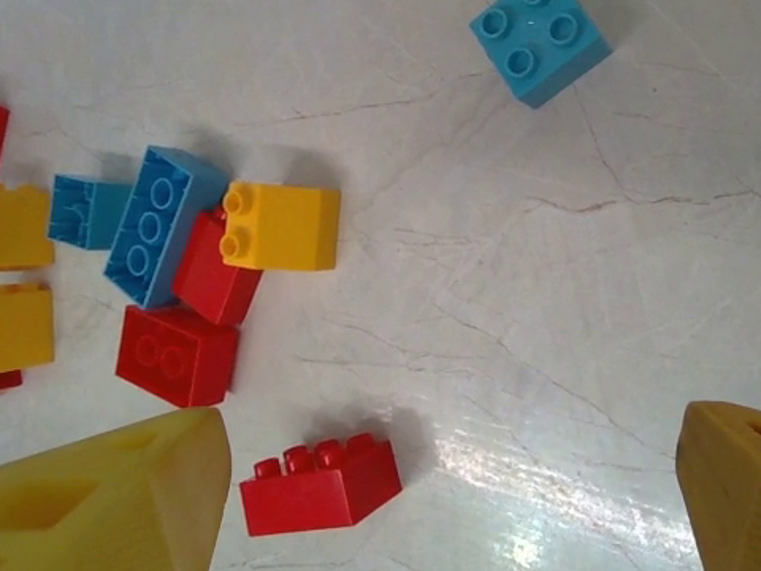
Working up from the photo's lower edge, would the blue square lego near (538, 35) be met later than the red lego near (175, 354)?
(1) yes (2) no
(1) yes
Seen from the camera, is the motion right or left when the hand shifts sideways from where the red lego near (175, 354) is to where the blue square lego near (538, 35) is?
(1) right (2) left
(1) right
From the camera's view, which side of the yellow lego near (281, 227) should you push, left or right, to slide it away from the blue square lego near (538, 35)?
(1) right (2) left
(1) right
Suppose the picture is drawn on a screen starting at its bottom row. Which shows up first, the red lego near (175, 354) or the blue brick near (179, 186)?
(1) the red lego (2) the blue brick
(1) the red lego
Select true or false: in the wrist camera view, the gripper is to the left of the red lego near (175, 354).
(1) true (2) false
(2) false
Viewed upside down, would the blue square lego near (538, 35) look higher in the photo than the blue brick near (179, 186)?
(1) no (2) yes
(1) no
